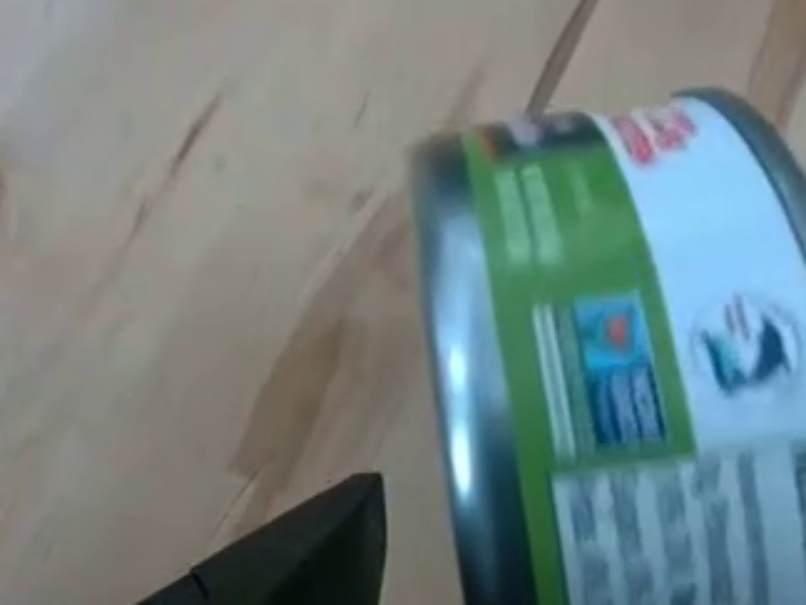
Camera distance of the round tin can seen at <672, 466>? (in millimeters) Roughly is fine. Format: JSON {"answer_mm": 67}
For the round tin can seen at <672, 466>, give the up-or-down offset from the gripper's boresight in the wrist image. (in millimeters) Roughly is fine. Format: JSON Use signs: + is up. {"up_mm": 24}
how far left-right is the round tin can seen at <672, 466> relative to the hand
(in millimeters) Roughly is fine. Format: JSON Positive means right. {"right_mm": 3}
